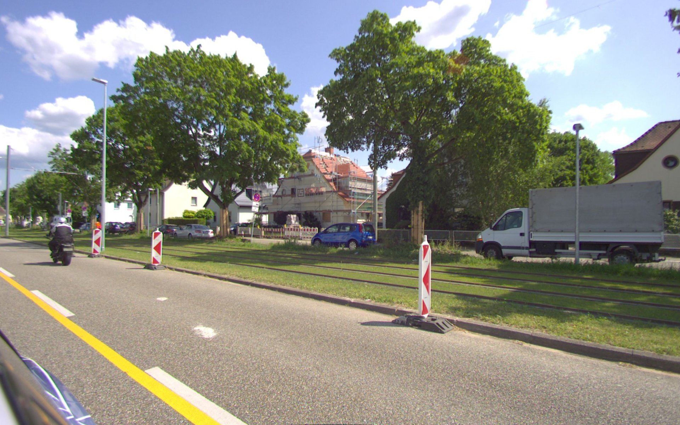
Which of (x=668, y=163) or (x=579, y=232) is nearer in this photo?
(x=579, y=232)

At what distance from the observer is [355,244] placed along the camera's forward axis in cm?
1885

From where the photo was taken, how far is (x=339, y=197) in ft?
124

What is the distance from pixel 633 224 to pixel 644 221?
280mm

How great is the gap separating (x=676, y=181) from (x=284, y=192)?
3498cm

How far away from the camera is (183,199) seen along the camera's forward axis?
62846 mm

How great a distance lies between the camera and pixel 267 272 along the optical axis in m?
10.9

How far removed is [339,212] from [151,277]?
2727 cm

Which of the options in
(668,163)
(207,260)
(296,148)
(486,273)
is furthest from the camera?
(296,148)

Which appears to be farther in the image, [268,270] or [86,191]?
[86,191]

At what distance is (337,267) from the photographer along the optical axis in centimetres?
1229

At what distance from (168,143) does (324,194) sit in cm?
1702

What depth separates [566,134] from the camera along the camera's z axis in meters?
39.0

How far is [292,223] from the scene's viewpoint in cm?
3654

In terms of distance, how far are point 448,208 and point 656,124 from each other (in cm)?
1522

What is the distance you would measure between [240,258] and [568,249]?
12.9 m

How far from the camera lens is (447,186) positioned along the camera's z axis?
2340 cm

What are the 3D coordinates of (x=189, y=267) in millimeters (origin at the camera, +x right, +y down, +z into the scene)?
(-4617, 1732, 11237)

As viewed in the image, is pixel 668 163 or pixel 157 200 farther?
pixel 157 200

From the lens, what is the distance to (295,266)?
12.5m

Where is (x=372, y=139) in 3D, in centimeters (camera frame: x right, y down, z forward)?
(206, -383, 1944)

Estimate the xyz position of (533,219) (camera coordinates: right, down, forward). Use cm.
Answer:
(740, 28, 1319)

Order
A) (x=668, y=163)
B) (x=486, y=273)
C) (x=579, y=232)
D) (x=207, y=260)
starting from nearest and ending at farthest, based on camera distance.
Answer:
(x=486, y=273)
(x=579, y=232)
(x=207, y=260)
(x=668, y=163)
